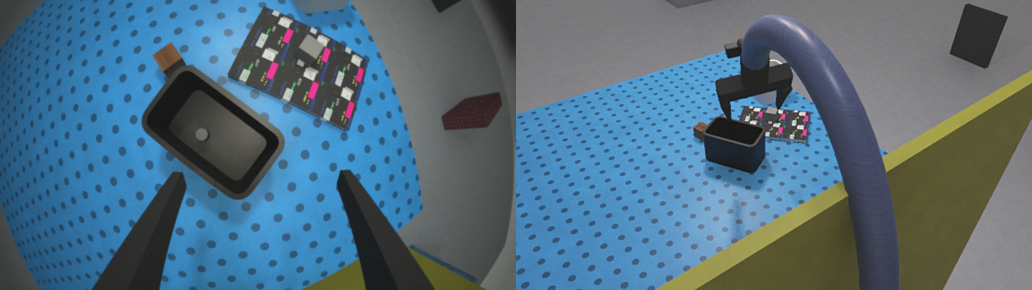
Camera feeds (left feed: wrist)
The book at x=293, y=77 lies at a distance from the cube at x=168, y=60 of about 174 millimeters.
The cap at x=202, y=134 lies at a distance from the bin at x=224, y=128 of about 38 millimeters.
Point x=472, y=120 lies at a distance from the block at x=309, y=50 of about 1749 millimeters.
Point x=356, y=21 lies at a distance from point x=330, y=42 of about 98 millimeters.
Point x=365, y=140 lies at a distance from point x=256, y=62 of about 213 millimeters.
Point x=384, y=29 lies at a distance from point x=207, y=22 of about 1598 millimeters.
